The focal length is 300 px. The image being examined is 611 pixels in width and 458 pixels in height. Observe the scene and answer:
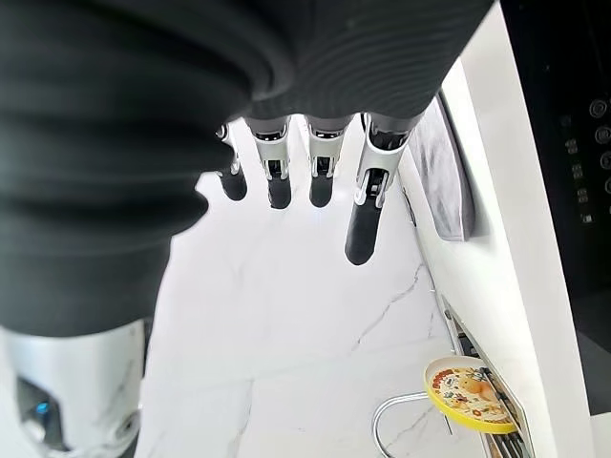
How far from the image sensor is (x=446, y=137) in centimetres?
32.8

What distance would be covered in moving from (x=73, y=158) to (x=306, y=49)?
0.158ft

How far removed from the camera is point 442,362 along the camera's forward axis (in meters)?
0.62

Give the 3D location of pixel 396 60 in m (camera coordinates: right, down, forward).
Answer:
(0.024, -0.041, 0.066)

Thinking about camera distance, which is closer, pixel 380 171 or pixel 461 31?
pixel 461 31

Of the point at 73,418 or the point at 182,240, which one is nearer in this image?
the point at 73,418

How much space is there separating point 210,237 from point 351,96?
0.88m

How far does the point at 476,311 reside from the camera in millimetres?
436

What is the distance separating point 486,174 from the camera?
0.29 metres

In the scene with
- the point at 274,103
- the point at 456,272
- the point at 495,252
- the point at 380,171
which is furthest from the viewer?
the point at 456,272

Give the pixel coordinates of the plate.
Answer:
[471,394]

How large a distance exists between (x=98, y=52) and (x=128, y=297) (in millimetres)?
42

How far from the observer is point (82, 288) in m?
0.06

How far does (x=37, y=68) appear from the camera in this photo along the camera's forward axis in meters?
0.04

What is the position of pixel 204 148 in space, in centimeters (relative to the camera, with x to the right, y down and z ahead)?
(-1.7, -1.9, 6.0)

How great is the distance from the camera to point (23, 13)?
1.40 inches

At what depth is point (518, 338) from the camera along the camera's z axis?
341 millimetres
